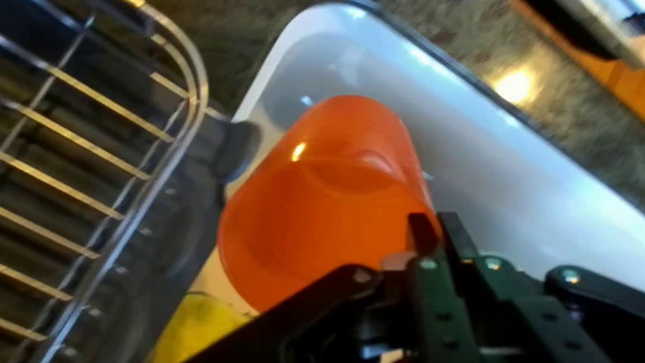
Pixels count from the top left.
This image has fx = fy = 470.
camera depth of the spot at pixel [85, 164] (millimetres) = 330
farther from lens, the spot at pixel [644, 230] or the spot at pixel [529, 215] = spot at pixel [529, 215]
dist the spot at pixel [85, 164] to the spot at pixel [309, 44] (millimetres) = 230
farther object (the spot at pixel [480, 240] | the spot at pixel [309, 44]) = spot at pixel [480, 240]
